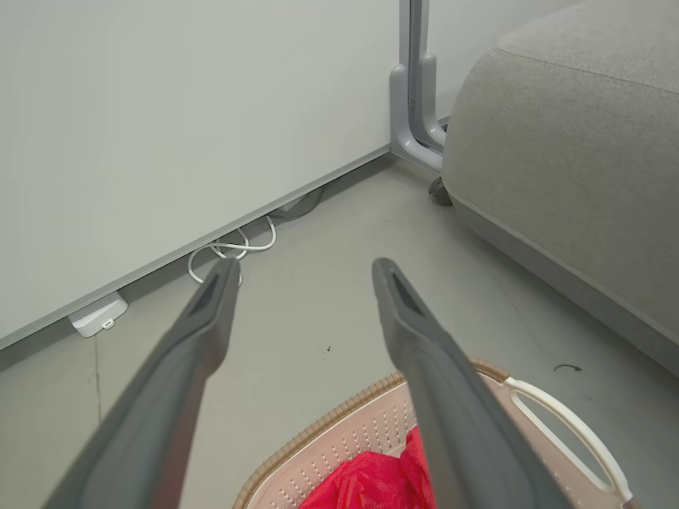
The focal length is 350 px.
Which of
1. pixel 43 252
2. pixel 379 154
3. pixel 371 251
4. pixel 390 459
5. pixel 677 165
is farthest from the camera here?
pixel 379 154

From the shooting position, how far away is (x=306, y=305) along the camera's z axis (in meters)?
0.601

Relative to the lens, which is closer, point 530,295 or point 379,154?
point 530,295

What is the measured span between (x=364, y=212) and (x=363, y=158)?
4.79 inches

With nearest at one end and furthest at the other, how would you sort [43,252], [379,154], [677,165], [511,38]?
[677,165], [511,38], [43,252], [379,154]

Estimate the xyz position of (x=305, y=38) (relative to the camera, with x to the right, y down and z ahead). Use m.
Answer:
(-0.054, -0.347, 0.535)

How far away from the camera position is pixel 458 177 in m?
0.539

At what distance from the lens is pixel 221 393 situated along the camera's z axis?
510mm

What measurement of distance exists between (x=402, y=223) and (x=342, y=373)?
1.095 feet

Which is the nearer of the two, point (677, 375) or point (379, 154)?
point (677, 375)

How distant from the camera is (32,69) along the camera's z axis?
368mm

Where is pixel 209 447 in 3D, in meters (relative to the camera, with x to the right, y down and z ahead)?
(-0.176, 0.262, 0.460)

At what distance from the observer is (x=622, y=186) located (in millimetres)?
344

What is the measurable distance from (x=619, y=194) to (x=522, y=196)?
112mm

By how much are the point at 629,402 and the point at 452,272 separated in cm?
28.3

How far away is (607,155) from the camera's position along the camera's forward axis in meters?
0.346

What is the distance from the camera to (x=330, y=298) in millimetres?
606

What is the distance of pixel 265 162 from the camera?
624 mm

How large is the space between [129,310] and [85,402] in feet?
0.573

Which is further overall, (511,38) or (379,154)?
(379,154)

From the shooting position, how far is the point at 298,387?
506 millimetres

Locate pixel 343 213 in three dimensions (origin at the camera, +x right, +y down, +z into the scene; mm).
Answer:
(9, -90, 755)

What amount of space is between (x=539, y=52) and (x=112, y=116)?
54.6cm
